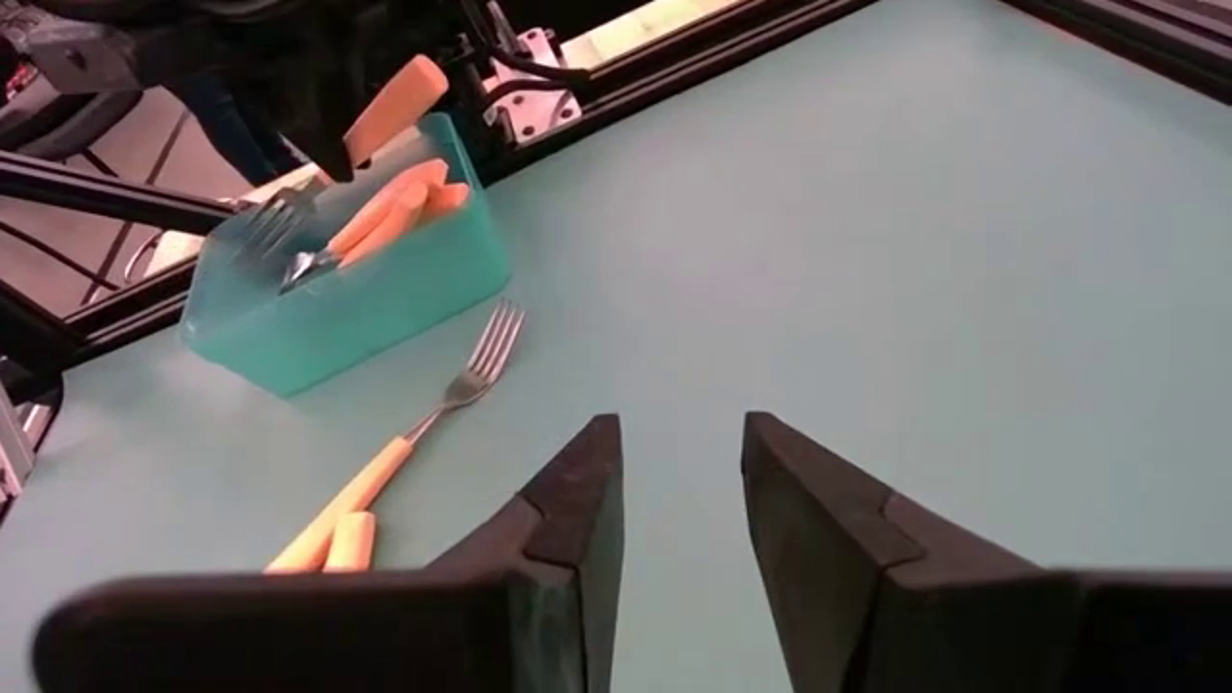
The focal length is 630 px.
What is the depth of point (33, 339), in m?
0.464
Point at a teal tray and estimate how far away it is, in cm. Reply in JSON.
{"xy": [293, 337], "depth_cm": 36.4}
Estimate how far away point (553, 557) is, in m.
0.060
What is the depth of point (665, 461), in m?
0.271
